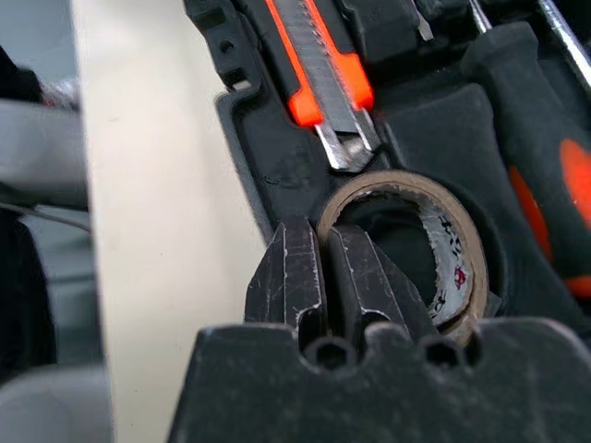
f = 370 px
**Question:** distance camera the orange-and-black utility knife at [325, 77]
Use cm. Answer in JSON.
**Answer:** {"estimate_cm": 13.4}

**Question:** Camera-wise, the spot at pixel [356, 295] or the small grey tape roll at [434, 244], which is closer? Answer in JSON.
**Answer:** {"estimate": "spot at pixel [356, 295]"}

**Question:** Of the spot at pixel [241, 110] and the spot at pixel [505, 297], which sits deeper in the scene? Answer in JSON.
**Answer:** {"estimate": "spot at pixel [241, 110]"}

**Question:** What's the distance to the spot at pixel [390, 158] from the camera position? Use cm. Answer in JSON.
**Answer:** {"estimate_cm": 12.2}

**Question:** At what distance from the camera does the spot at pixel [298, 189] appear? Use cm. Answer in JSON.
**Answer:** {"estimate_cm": 12.2}

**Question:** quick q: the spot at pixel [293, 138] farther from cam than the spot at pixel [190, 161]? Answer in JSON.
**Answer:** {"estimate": false}

